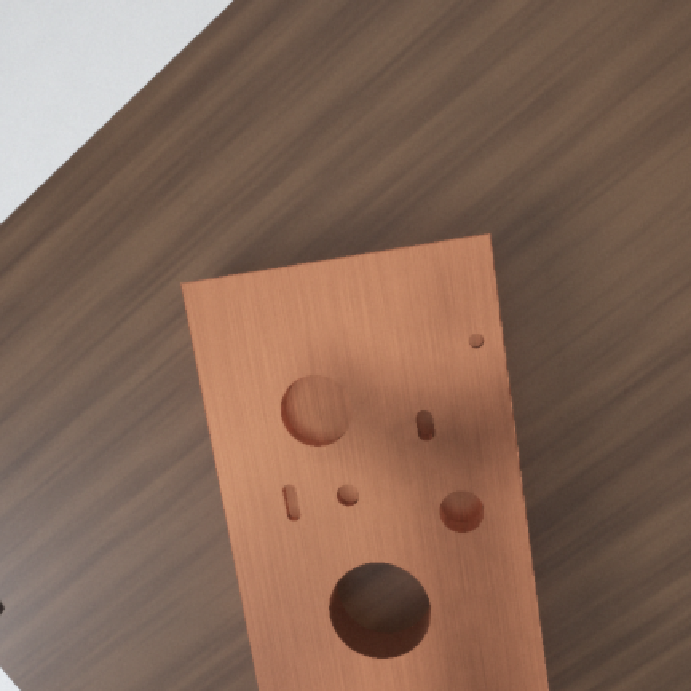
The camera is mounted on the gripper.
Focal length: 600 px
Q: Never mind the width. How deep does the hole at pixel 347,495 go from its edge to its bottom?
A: 5mm
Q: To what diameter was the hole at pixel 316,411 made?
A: 26mm
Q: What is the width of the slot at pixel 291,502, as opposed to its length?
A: 5mm
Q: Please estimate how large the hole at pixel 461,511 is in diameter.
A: 16mm
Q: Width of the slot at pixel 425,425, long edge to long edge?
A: 6mm
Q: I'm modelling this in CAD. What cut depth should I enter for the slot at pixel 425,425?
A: 10mm
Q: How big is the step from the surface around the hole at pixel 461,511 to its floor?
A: 11mm
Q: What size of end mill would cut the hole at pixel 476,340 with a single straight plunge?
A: 5mm
